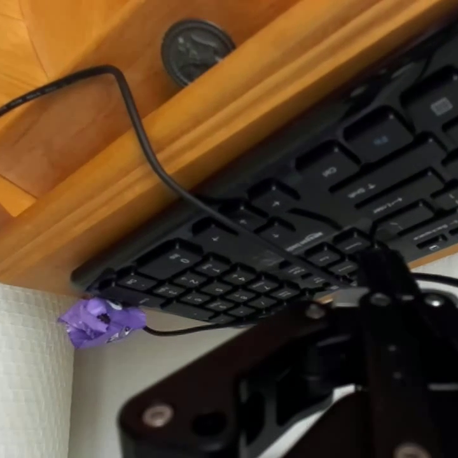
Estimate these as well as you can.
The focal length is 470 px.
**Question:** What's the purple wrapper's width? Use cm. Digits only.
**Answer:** 2.7

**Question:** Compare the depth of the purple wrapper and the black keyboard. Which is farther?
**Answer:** purple wrapper

